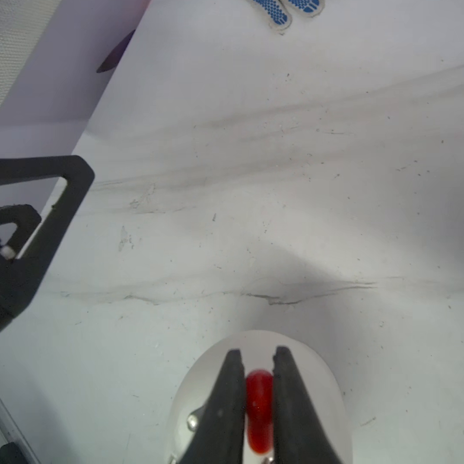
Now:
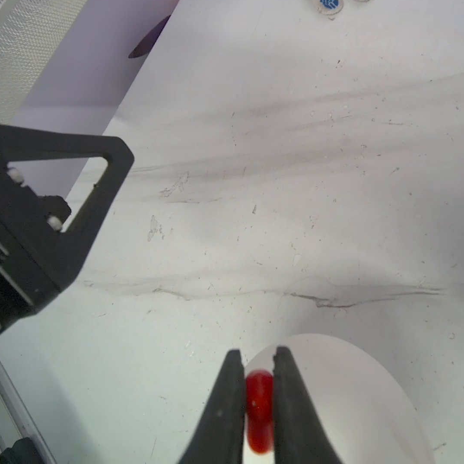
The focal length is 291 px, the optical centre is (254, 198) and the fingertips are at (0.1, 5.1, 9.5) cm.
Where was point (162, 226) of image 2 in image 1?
[132, 236]
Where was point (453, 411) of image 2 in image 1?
[381, 390]
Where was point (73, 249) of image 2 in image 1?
[26, 275]
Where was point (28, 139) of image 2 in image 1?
out of view
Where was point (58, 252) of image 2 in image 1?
[11, 281]
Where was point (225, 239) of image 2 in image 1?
[188, 246]
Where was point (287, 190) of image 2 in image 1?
[243, 198]
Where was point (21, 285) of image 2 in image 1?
out of view
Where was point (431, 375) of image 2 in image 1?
[364, 359]
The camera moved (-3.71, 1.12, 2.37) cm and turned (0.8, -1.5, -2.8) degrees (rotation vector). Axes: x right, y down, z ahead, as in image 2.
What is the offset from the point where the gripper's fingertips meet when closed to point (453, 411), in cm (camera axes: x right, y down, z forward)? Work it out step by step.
In image 1: (381, 390)
Lens distortion: small
Without the rotation = (381, 390) rotated by (-0.8, 1.5, 2.8) degrees = (382, 404)
Disparity in x = 382 - 453 = -71 px
Pixels from centre = 382 - 254 = 128 px
Depth = (focal length * move right - pixels from centre * move ahead) / disparity = (291 * (-3.71) - 128 * 2.37) / (-71) = (-1079.61 - 303.36) / (-71) = -1382.97 / (-71) = 19.5 cm
Right of the camera ~ 13.4 cm
Down from the camera ~ 13.4 cm
From the fingertips = (right, down, depth) - fingertips = (13.4, 13.4, 19.5) - (0.1, 5.1, 9.5) = (13.3, 8.3, 10.0) cm
If I closed now, would that point be between the fingertips? no
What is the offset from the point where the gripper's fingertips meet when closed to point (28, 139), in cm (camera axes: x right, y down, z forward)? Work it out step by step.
In image 1: out of view, so can't triangulate
Depth by eye ~ 11.8 cm
Right of the camera ~ -9.2 cm
Down from the camera ~ -2.2 cm
From the fingertips = (right, down, depth) - fingertips = (-9.2, -2.2, 11.8) - (0.1, 5.1, 9.5) = (-9.3, -7.3, 2.3) cm
If I closed now, would that point be between the fingertips? no
